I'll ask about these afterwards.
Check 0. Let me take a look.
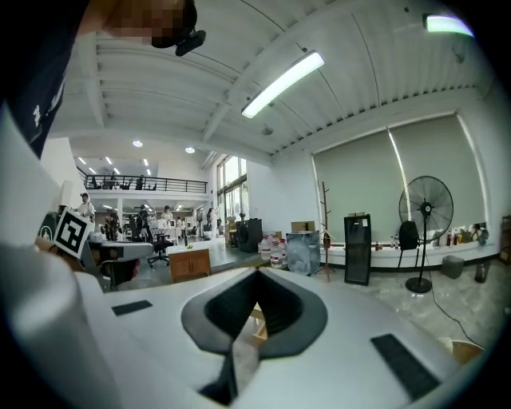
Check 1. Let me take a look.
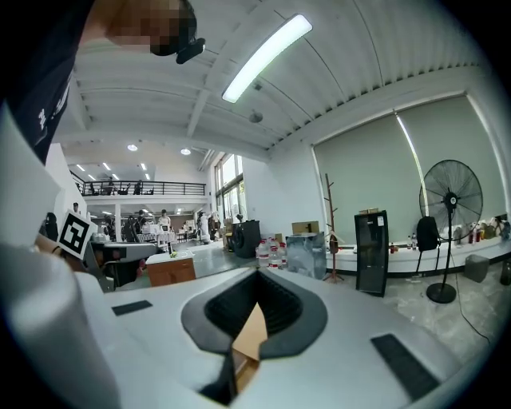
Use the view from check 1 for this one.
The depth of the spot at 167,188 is 5.9 m.
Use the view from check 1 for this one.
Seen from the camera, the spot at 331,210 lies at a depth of 1.7 m.
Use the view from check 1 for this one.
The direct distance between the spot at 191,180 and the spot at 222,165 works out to 2.2 m.
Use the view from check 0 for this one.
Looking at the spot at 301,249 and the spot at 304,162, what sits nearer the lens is the spot at 301,249.
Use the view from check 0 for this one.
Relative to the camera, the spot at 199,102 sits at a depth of 1.4 m.
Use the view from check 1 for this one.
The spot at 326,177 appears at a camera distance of 1.7 m.
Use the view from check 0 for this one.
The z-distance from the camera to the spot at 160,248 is 2.1 m.
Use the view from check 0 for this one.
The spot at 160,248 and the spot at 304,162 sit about 3.8 m from each other.
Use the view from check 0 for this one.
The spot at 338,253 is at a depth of 2.1 m.
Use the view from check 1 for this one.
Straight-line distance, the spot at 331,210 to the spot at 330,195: 0.2 m.
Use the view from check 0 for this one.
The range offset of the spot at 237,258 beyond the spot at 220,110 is 1.1 m.
